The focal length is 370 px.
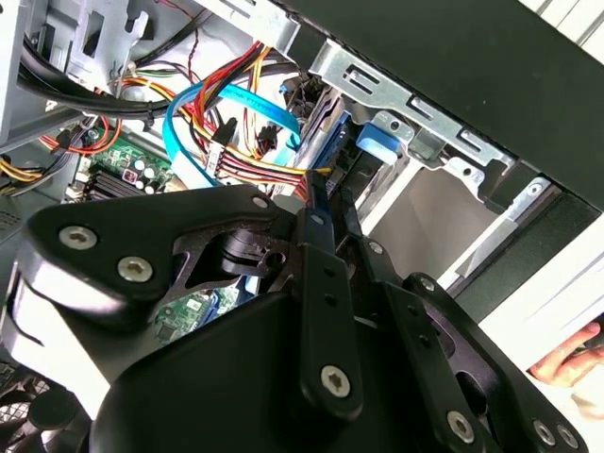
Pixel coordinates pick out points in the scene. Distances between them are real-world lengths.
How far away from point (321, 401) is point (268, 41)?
113 mm

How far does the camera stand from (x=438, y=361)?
80 millimetres

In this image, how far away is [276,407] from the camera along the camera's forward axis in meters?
0.064

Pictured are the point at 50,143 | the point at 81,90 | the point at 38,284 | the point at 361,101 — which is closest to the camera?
the point at 38,284

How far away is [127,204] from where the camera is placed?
8.4cm

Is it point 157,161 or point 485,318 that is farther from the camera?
point 157,161

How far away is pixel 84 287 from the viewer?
6.3cm

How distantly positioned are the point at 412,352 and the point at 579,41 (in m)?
0.310

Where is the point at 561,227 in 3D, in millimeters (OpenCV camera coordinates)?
(103, 1, 146)

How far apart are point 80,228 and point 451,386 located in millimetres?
80

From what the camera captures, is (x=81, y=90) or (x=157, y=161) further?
(x=157, y=161)

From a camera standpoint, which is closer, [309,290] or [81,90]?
[309,290]

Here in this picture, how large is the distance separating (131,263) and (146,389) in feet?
0.078

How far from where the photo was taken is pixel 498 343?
41.4 cm

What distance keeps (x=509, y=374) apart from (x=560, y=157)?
85 millimetres

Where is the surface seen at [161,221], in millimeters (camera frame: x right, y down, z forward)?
(-31, -1, 84)

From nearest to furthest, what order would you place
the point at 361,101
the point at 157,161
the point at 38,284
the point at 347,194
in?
1. the point at 38,284
2. the point at 361,101
3. the point at 347,194
4. the point at 157,161

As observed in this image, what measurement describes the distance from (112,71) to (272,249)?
20.2cm

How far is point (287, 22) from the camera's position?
12.2cm

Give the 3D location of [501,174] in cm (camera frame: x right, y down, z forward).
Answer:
(7.8, -2.0, 14.4)

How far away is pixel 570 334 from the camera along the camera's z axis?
40.3cm

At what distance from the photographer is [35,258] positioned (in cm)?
6.4

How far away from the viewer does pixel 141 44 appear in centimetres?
28.3
